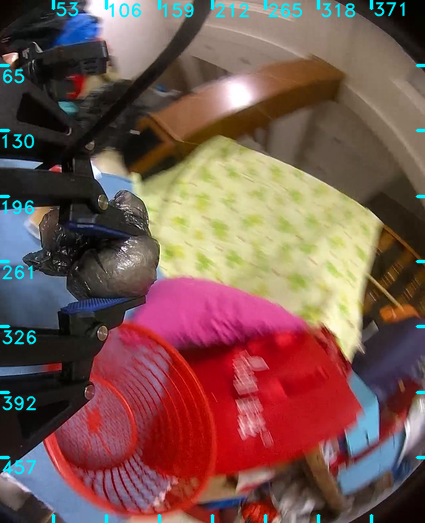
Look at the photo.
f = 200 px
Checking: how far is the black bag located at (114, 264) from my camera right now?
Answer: ~10.3 cm
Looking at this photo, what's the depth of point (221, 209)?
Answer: ~116.9 cm
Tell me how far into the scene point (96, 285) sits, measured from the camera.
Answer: ~10.1 cm
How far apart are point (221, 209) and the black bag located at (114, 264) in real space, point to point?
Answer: ~113.6 cm
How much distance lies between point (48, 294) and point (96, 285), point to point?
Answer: ~26.0 cm
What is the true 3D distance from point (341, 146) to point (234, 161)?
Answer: ~218.7 cm
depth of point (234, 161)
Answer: ~120.7 cm
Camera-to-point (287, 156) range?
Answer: ~312.0 cm
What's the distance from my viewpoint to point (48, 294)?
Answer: ~27.2 cm
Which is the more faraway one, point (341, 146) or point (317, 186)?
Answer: point (341, 146)
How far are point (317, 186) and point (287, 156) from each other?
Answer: ~271.2 cm
